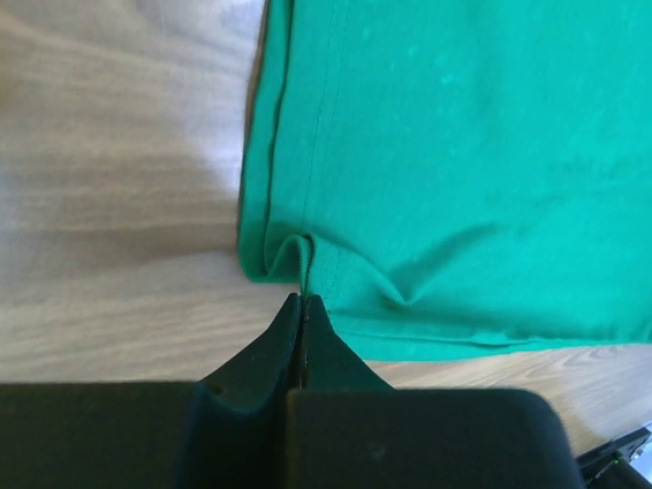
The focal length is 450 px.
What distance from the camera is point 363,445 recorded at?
31 mm

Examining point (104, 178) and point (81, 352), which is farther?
point (81, 352)

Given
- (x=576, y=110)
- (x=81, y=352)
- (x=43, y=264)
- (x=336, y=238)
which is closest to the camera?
(x=43, y=264)

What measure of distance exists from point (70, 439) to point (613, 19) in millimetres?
241

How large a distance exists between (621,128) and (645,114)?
0.017 meters

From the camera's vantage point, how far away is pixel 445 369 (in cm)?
28.2

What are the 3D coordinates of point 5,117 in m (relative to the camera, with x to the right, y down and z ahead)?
(-0.081, -0.032, 0.113)

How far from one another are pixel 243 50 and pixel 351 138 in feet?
0.165

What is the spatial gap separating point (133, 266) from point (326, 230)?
0.238 feet

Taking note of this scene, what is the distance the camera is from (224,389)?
73 mm

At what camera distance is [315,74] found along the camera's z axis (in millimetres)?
145

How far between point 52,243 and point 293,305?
0.075 metres

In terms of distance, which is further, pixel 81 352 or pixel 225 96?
pixel 81 352

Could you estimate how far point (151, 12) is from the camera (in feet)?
0.381

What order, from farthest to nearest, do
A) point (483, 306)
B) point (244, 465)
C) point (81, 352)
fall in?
point (483, 306) → point (81, 352) → point (244, 465)

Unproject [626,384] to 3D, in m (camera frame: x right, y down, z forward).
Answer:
(0.325, 0.152, 0.483)

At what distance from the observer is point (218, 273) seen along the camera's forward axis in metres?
0.167

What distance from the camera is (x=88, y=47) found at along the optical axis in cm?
11.4

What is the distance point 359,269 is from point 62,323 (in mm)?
114

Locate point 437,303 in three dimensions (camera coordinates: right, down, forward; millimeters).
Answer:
(60, 32, 242)

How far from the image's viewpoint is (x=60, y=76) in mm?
114

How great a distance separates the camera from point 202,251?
159mm

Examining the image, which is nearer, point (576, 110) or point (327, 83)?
point (327, 83)
